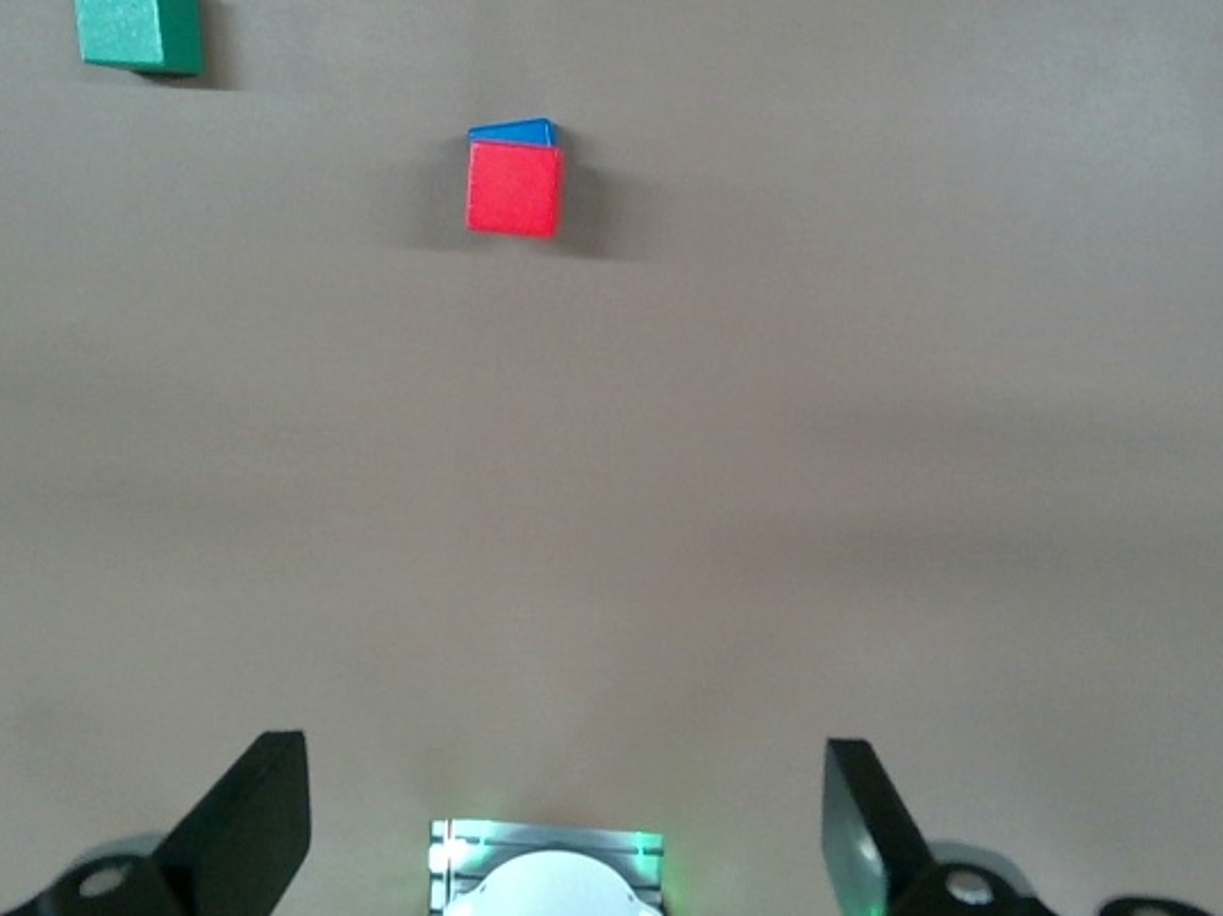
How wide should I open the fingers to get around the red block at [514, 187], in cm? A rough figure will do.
5
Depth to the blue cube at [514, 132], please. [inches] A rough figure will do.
21
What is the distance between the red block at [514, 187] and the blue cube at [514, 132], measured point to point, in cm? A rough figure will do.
5
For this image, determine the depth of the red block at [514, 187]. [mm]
494
